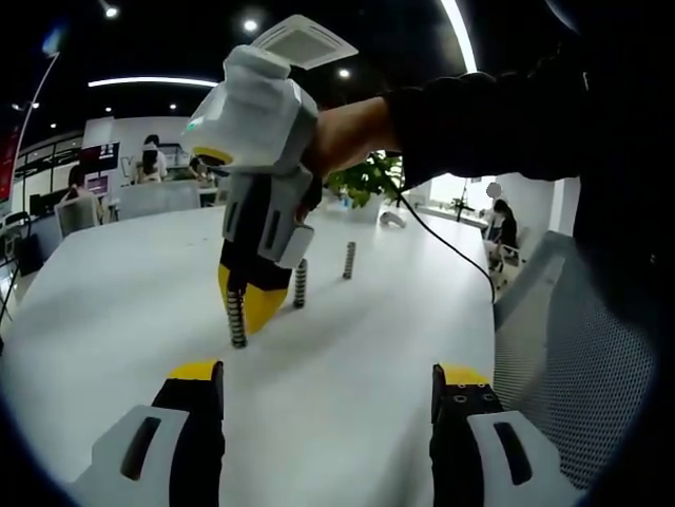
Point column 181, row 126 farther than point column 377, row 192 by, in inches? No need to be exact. It's 86 in deeper.
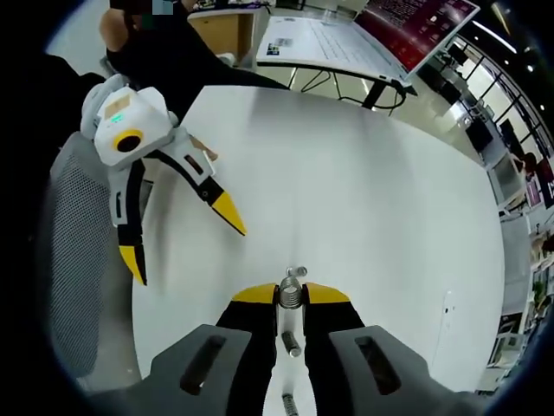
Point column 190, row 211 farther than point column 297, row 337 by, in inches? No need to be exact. It's 2 in deeper.
